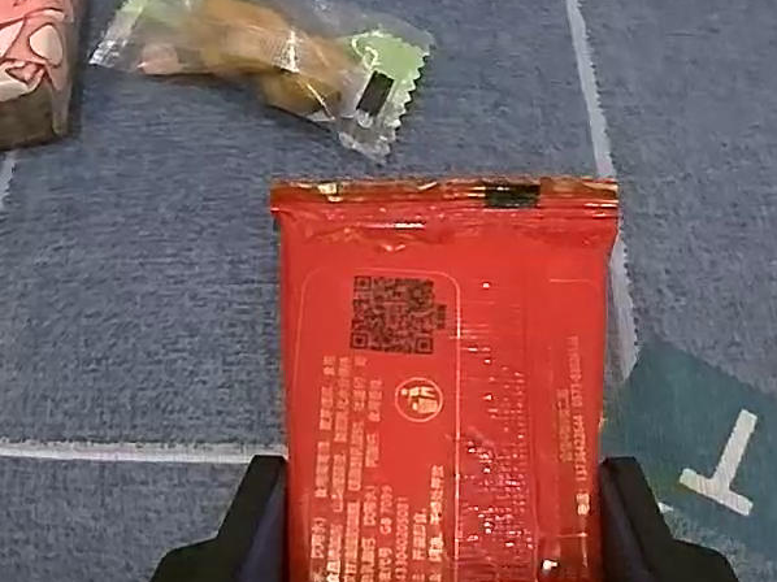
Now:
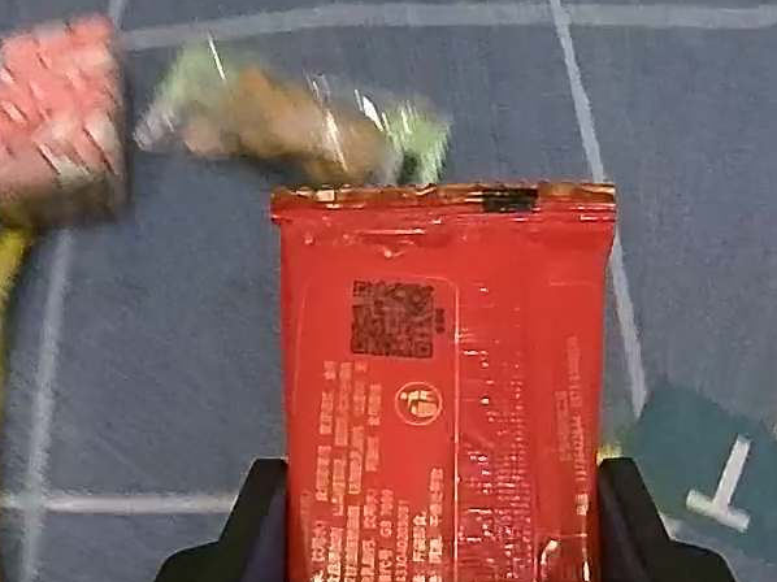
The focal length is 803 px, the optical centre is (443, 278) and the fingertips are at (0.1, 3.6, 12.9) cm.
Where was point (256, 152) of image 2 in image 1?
[214, 70]
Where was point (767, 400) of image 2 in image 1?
out of view
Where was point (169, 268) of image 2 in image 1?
[111, 193]
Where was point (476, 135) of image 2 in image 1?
[459, 61]
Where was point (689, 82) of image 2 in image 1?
[703, 19]
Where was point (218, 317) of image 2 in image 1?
[160, 247]
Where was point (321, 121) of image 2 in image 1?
[285, 39]
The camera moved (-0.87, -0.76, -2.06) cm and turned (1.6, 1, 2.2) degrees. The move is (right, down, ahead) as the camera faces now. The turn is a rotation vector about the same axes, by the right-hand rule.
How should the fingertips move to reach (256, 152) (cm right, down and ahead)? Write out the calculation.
Match in image 1: (214, 70)
Lens distortion: too large to triangulate
Depth ~ 18.0 cm
Right of the camera = (x - centre x) * depth / focal length = (256 - 443) * 18.0 / 803 = -4.2 cm
Down from the camera = (y - centre y) * depth / focal length = (152 - 278) * 18.0 / 803 = -2.8 cm
From the fingertips = (right, down, depth) - fingertips = (-4.2, -2.8, 18.0) - (0.1, 3.6, 12.9) = (-4.3, -6.4, 5.1) cm
Is that point where the fingertips would close? no
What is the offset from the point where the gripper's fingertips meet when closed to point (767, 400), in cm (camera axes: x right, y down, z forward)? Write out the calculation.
Match in image 1: out of view, so can't triangulate
Depth ~ 16.0 cm
Right of the camera ~ 6.9 cm
Down from the camera ~ 2.6 cm
From the fingertips = (right, down, depth) - fingertips = (6.9, 2.6, 16.0) - (0.1, 3.6, 12.9) = (6.8, -1.0, 3.1) cm
Is that point where the fingertips would close? no
